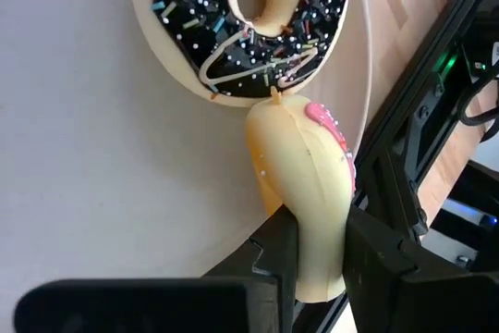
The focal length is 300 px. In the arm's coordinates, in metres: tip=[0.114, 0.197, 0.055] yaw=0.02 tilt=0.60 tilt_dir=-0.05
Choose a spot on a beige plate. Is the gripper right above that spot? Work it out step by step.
Beige plate: pixel (130, 200)
Spot straight below the gripper: (250, 165)
Error right in the image: about -0.056 m
Error up in the image: about -0.003 m
Image right, in the arm's axes = (cos(yaw), sin(yaw)) = (cos(0.02), sin(0.02)) = (1.000, 0.020)
Image up, in the arm's axes = (-sin(yaw), cos(yaw)) = (-0.020, 1.000)
Move = error right * image right + error up * image up = -0.056 * (1.000, 0.020) + (-0.003) * (-0.020, 1.000) = (-0.056, -0.004) m
New position = tip + move = (0.114, 0.197) + (-0.056, -0.004) = (0.058, 0.193) m
Length of the move = sqrt((-0.056)^2 + (-0.004)^2) = 0.056 m
Lined up (within 0.02 m)? 0.056 >= 0.02, so no
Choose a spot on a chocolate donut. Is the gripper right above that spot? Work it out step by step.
Chocolate donut: pixel (245, 61)
Spot straight below the gripper: (250, 165)
Error right in the image: about -0.011 m
Error up in the image: about 0.051 m
Image right, in the arm's axes = (cos(yaw), sin(yaw)) = (cos(0.02), sin(0.02)) = (1.000, 0.020)
Image up, in the arm's axes = (-sin(yaw), cos(yaw)) = (-0.020, 1.000)
Move = error right * image right + error up * image up = -0.011 * (1.000, 0.020) + 0.051 * (-0.020, 1.000) = (-0.012, 0.051) m
New position = tip + move = (0.114, 0.197) + (-0.012, 0.051) = (0.102, 0.248) m
Length of the move = sqrt((-0.012)^2 + 0.051^2) = 0.052 m
Lined up (within 0.02 m)? 0.052 >= 0.02, so no
